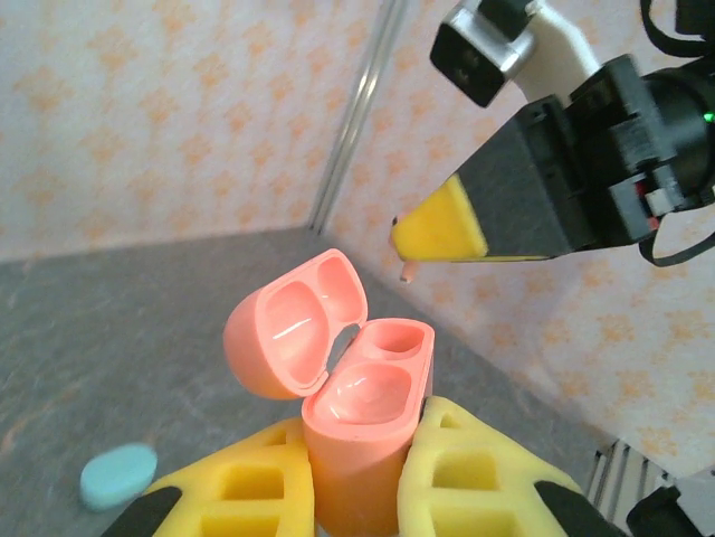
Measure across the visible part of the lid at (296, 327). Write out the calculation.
Real span ≈ 2.2 cm
Edges: (271, 282), (325, 377)
Span in pixels = √((325 - 271)² + (377 - 282)²) = 109 px
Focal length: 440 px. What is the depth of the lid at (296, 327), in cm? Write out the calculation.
Distance from the camera = focal length × real span / span in pixels = 440 × 2.2 / 109 = 8.9 cm
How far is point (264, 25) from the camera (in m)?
0.679
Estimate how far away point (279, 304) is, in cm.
8.8
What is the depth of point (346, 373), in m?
0.090
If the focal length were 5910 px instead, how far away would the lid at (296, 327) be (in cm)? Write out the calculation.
Distance from the camera = focal length × real span / span in pixels = 5910 × 2.2 / 109 = 119.3 cm
